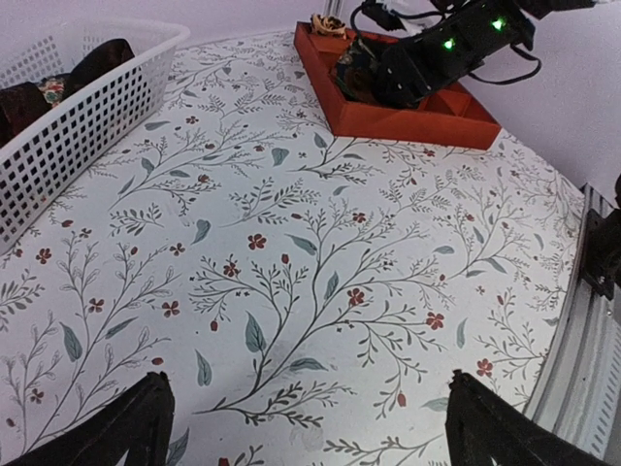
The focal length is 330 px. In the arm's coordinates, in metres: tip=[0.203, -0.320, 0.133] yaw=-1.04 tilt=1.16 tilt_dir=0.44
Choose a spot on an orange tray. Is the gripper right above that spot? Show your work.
Orange tray: at (449, 118)
Spot straight below the gripper: (270, 430)
Gap right in the picture ≈ 0.208 m
Gap up in the picture ≈ 0.356 m
Picture right, in the arm's axes = (cos(yaw), sin(yaw)) = (cos(-1.04), sin(-1.04)) = (0.506, -0.862)
Picture up, in the arm's axes = (-sin(yaw), cos(yaw)) = (0.862, 0.506)
Move = gap right · picture right + gap up · picture up = 0.208 · (0.506, -0.862) + 0.356 · (0.862, 0.506) = (0.412, 0.001) m
Target = tip + move = (0.203, -0.320) + (0.412, 0.001) = (0.615, -0.319) m
Distance to move = √(0.412² + 0.001²) = 0.412 m
Lined up (within 0.02 m)? 0.412 ≥ 0.02, so no
